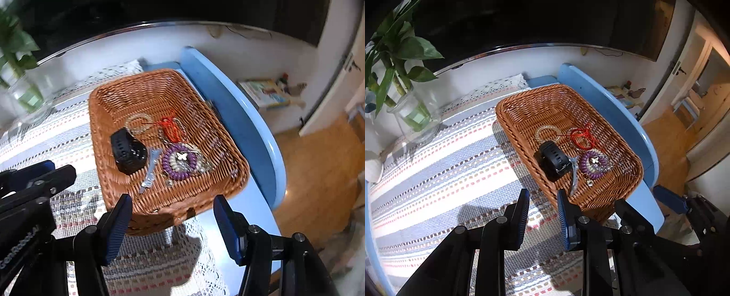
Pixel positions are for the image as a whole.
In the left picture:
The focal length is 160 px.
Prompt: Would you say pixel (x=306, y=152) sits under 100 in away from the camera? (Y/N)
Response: Y.

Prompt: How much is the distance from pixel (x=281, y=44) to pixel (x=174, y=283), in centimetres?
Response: 85.3 cm.

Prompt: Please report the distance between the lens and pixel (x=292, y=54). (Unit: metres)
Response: 0.567 m.

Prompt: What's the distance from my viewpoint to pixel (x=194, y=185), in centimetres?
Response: 25.1 cm.

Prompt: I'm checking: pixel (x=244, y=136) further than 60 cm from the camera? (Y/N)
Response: N.

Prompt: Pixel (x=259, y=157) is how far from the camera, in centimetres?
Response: 25.4 cm.

